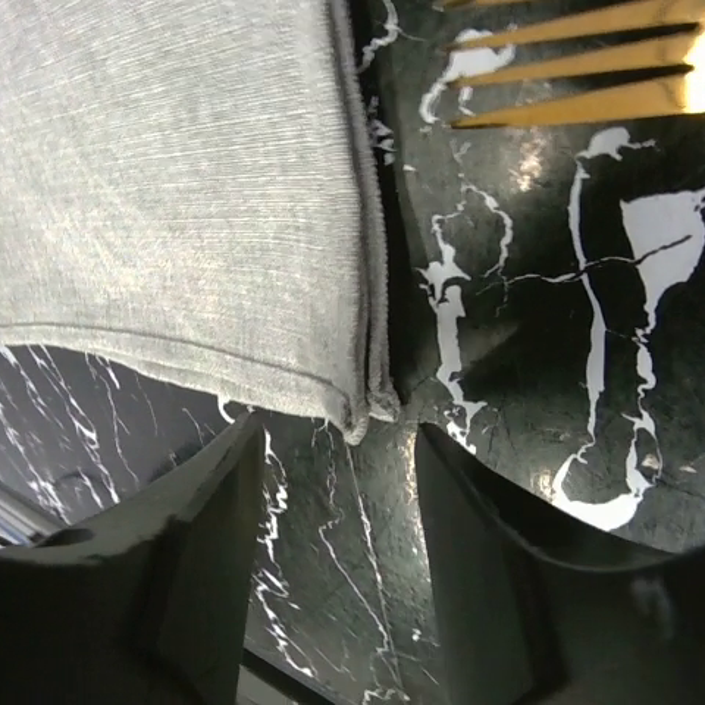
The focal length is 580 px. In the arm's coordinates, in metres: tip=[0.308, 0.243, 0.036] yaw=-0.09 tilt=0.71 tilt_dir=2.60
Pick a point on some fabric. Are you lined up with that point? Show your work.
Fabric: at (140, 182)
Spot straight below the gripper: (369, 403)
Offset right in the picture ≈ -0.092 m
Offset up in the picture ≈ 0.046 m
Picture right, in the arm's axes = (cos(yaw), sin(yaw)) = (cos(-0.09), sin(-0.09)) = (0.996, -0.090)
Picture up, in the arm's axes = (-sin(yaw), cos(yaw)) = (0.090, 0.996)
Move = offset right * picture right + offset up * picture up = -0.092 * (0.996, -0.090) + 0.046 * (0.090, 0.996) = (-0.087, 0.054) m
New position = tip + move = (0.308, 0.243) + (-0.087, 0.054) = (0.221, 0.297) m
Distance to move = sqrt((-0.087)^2 + 0.054^2) = 0.102 m
Lined up (within 0.02 m)? 0.102 >= 0.02, so no
